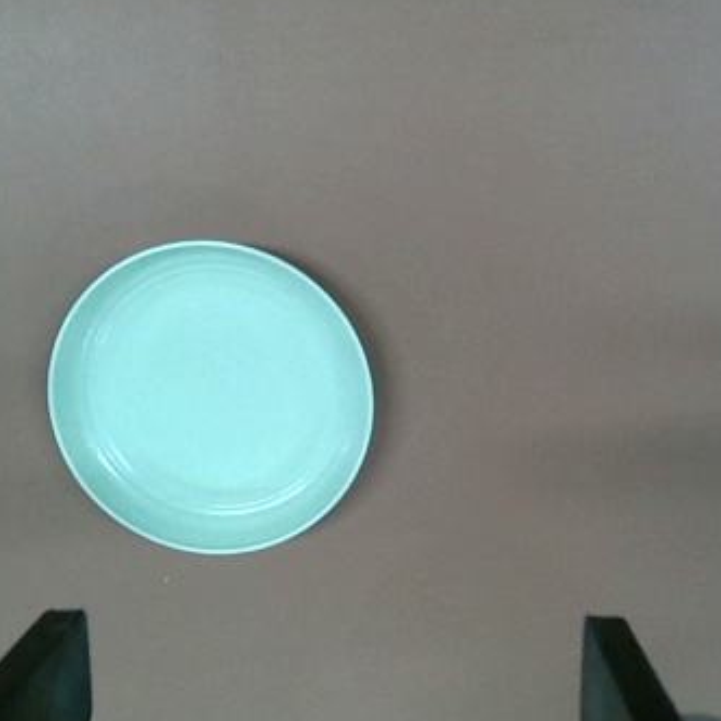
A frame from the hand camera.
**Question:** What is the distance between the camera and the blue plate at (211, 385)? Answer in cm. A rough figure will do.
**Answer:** 53cm or so.

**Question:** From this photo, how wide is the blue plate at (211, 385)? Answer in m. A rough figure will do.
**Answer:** I'd say 0.20m.

